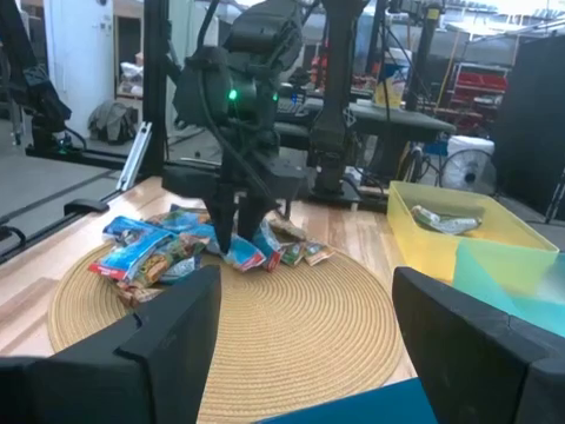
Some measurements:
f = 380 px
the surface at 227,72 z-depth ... 0.36 meters
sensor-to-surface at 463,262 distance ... 0.48 meters
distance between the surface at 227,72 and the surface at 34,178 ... 3.09 meters
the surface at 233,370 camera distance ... 0.31 meters
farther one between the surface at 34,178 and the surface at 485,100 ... the surface at 485,100
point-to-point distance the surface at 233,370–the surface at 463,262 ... 0.32 meters
